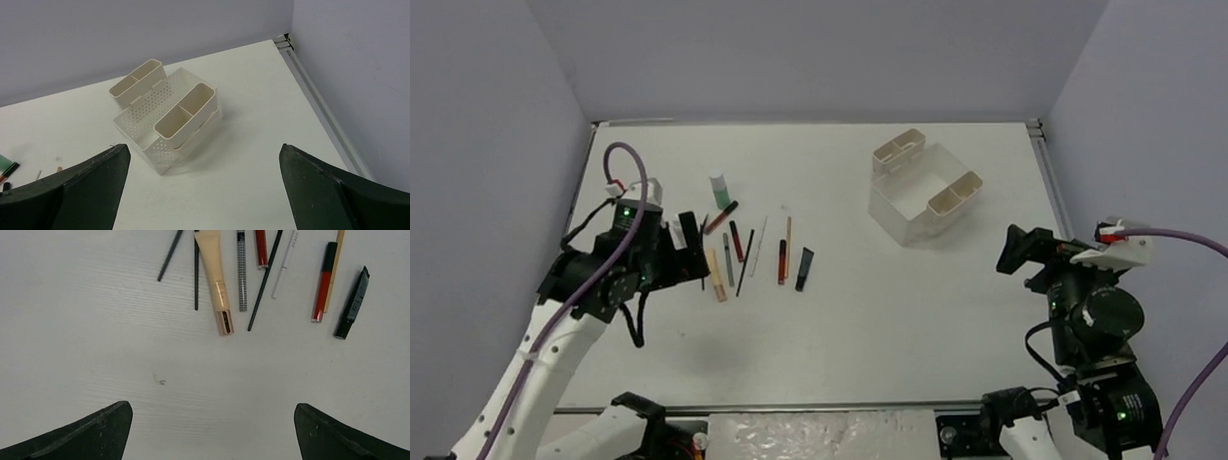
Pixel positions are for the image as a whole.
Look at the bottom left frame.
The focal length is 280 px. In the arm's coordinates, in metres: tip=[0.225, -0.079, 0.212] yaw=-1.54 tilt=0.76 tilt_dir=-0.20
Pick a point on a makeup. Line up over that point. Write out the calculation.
Makeup: pixel (243, 257)
Where the gripper would land: (184, 365)
Error right in the image ≈ 0.074 m
Error up in the image ≈ 0.133 m
Image right, in the arm's axes = (cos(yaw), sin(yaw)) = (cos(-1.54), sin(-1.54)) = (0.031, -1.000)
Image up, in the arm's axes = (-sin(yaw), cos(yaw)) = (1.000, 0.031)
Move = error right * image right + error up * image up = 0.074 * (0.031, -1.000) + 0.133 * (1.000, 0.031) = (0.135, -0.070) m
New position = tip + move = (0.225, -0.079) + (0.135, -0.070) = (0.360, -0.149) m
Distance to move = sqrt(0.135^2 + (-0.070)^2) = 0.152 m
Lined up already (within 0.02 m)? 0.152 >= 0.02, so no
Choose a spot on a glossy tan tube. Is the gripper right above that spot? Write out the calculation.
Glossy tan tube: pixel (215, 279)
Where the gripper would land: (184, 365)
Error right in the image ≈ 0.037 m
Error up in the image ≈ 0.104 m
Image right, in the arm's axes = (cos(yaw), sin(yaw)) = (cos(-1.54), sin(-1.54)) = (0.031, -1.000)
Image up, in the arm's axes = (-sin(yaw), cos(yaw)) = (1.000, 0.031)
Move = error right * image right + error up * image up = 0.037 * (0.031, -1.000) + 0.104 * (1.000, 0.031) = (0.105, -0.034) m
New position = tip + move = (0.225, -0.079) + (0.105, -0.034) = (0.330, -0.113) m
Distance to move = sqrt(0.105^2 + (-0.034)^2) = 0.110 m
Lined up (within 0.02 m)? 0.110 >= 0.02, so no
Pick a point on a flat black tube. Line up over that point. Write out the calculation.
Flat black tube: pixel (352, 304)
Where the gripper would land: (184, 365)
Error right in the image ≈ 0.219 m
Error up in the image ≈ 0.078 m
Image right, in the arm's axes = (cos(yaw), sin(yaw)) = (cos(-1.54), sin(-1.54)) = (0.031, -1.000)
Image up, in the arm's axes = (-sin(yaw), cos(yaw)) = (1.000, 0.031)
Move = error right * image right + error up * image up = 0.219 * (0.031, -1.000) + 0.078 * (1.000, 0.031) = (0.085, -0.217) m
New position = tip + move = (0.225, -0.079) + (0.085, -0.217) = (0.310, -0.296) m
Distance to move = sqrt(0.085^2 + (-0.217)^2) = 0.233 m
Lined up already (within 0.02 m)? 0.233 >= 0.02, so no
